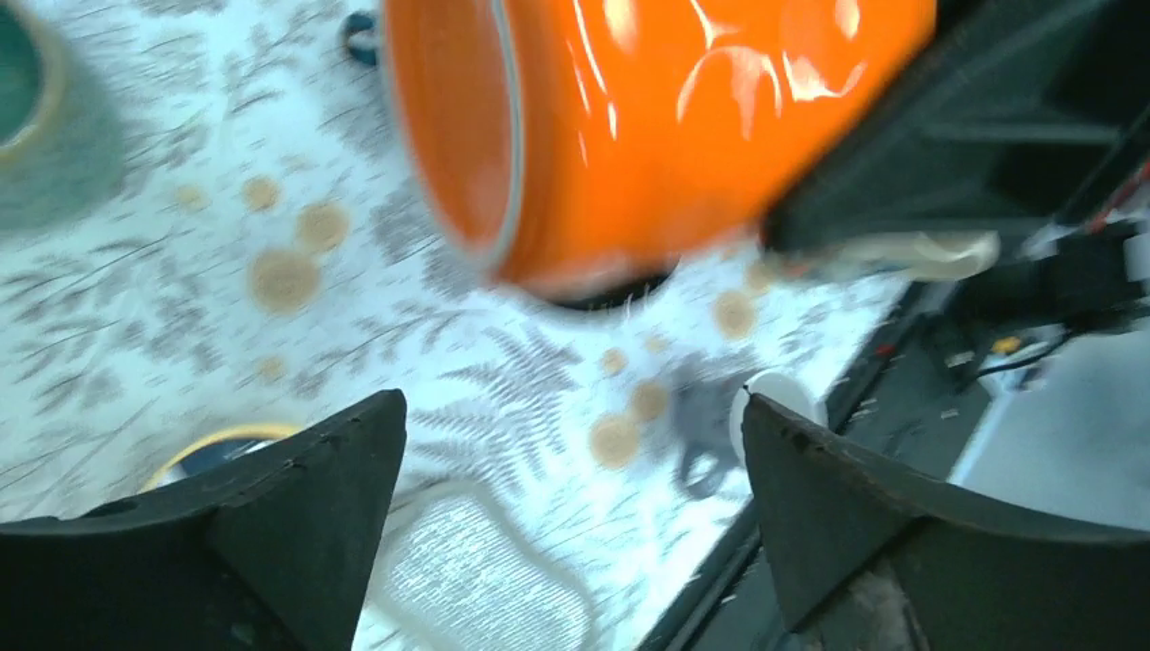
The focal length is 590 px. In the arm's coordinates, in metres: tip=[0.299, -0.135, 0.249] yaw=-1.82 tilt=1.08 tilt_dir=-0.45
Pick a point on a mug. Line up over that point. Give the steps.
Mug: pixel (638, 122)
Spot straight below the gripper: (440, 421)
Error right in the picture ≈ -0.012 m (measured parallel to the ground, though from here the point appears right of the landing spot)
Error up in the picture ≈ 0.041 m
Picture right, in the arm's axes = (cos(yaw), sin(yaw)) = (cos(-1.82), sin(-1.82)) = (-0.247, -0.969)
Picture up, in the arm's axes = (-sin(yaw), cos(yaw)) = (0.969, -0.247)
Move = error right * picture right + error up * picture up = -0.012 * (-0.247, -0.969) + 0.041 * (0.969, -0.247) = (0.043, 0.002) m
Target = tip + move = (0.299, -0.135) + (0.043, 0.002) = (0.342, -0.133) m
Distance to move = sqrt(0.043^2 + 0.002^2) = 0.043 m
Lined up to begin with (within 0.02 m)? 0.043 >= 0.02, so no
